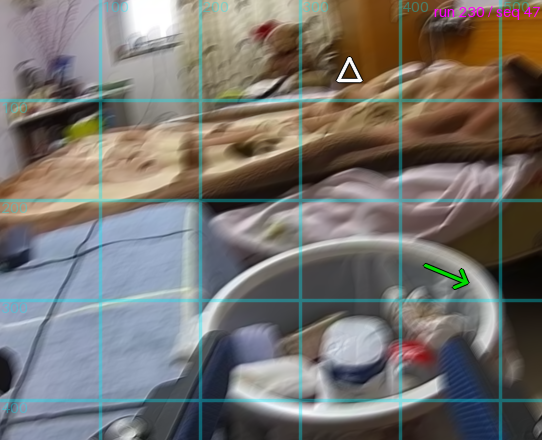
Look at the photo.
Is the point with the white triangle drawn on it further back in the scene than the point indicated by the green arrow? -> yes
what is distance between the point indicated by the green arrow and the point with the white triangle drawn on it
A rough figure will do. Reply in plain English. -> distance from the point indicated by the green arrow to the point with the white triangle drawn on it is roughly 235 centimeters
